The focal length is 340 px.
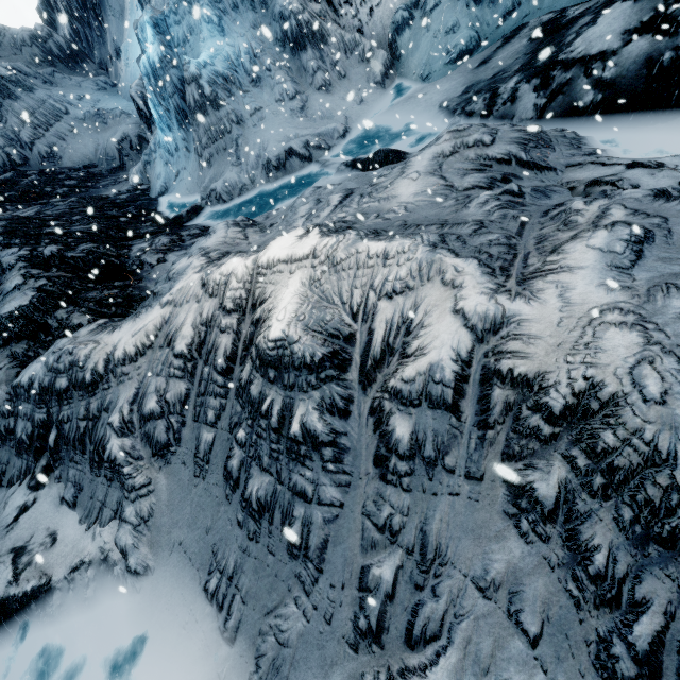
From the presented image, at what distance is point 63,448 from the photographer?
5379 millimetres

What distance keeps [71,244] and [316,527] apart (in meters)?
9.04

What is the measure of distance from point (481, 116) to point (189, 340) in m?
7.43

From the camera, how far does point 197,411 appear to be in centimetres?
437

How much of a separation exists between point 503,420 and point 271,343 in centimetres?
217

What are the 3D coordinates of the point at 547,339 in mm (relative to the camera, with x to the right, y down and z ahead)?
(1433, -4, 2346)

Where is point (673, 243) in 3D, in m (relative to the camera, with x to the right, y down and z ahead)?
(2.52, -0.73, 2.58)

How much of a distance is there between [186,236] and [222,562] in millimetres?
7828

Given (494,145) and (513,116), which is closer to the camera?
(494,145)

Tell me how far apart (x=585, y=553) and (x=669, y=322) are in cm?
146

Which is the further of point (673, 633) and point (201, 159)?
point (201, 159)

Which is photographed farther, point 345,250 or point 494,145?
point 494,145

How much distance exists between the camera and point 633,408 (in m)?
1.82

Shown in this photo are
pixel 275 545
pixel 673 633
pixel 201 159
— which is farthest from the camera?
pixel 201 159

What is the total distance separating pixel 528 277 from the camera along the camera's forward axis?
2.82 m

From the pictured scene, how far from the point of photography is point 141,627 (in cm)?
380

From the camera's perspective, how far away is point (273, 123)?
10305mm

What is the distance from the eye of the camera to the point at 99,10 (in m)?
24.2

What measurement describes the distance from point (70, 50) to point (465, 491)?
122 ft

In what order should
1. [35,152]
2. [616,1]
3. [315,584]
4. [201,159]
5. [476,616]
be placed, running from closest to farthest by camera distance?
[476,616] < [315,584] < [616,1] < [201,159] < [35,152]

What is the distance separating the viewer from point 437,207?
4.68 m

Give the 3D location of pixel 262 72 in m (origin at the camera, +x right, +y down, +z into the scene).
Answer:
(-2.39, -8.30, 10.55)

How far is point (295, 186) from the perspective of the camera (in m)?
9.59
